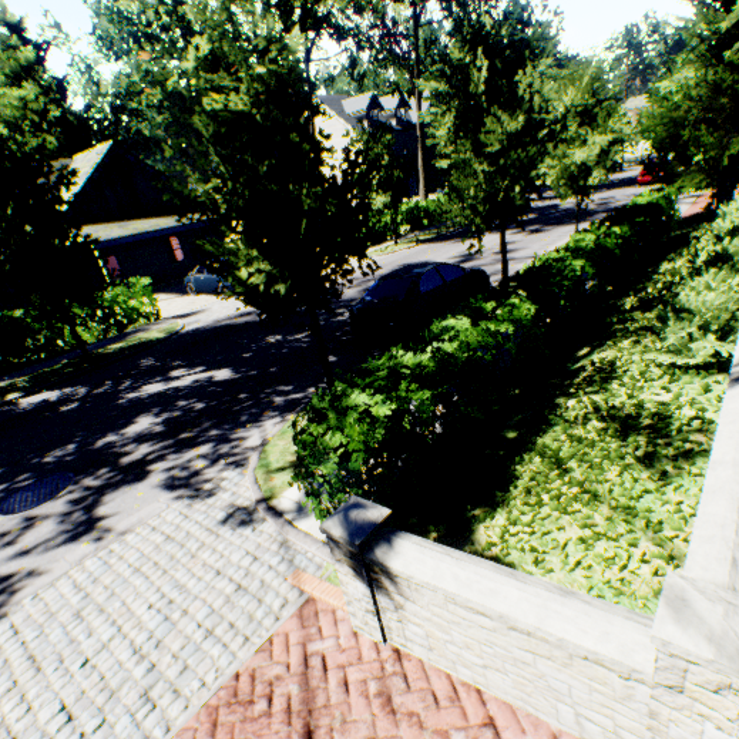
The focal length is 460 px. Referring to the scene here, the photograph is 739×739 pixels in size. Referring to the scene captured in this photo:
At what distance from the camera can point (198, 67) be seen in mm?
6832

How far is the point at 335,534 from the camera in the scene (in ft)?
12.3

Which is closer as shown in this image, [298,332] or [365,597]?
[365,597]

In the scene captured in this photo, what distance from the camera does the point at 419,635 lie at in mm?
3705

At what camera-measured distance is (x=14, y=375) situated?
15.5m

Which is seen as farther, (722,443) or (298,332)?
(298,332)

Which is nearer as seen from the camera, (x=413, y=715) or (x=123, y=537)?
(x=413, y=715)

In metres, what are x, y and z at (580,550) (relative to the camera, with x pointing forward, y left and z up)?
(4.30, -2.09, -1.79)

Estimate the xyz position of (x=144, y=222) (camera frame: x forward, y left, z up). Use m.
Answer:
(25.76, 12.03, 7.87)

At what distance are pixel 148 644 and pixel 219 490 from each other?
2591 millimetres

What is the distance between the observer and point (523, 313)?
24.9 feet

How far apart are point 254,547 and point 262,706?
6.86 ft

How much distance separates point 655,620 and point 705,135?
18.6 meters

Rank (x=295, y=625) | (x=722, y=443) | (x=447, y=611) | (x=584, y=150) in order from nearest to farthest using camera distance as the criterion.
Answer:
(x=447, y=611), (x=722, y=443), (x=295, y=625), (x=584, y=150)

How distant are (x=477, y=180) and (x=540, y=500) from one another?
376 inches

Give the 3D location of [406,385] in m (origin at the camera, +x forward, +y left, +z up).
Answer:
(5.35, -0.45, -0.19)

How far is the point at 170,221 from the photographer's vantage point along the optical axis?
1023 inches

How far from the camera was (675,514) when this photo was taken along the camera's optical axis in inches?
168

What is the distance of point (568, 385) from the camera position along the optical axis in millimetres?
7073

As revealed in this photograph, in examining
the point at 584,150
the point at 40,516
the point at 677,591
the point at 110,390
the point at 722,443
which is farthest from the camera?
the point at 584,150

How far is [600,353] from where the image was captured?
26.0 feet

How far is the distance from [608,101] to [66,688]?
21533mm

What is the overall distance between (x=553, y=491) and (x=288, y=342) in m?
9.93
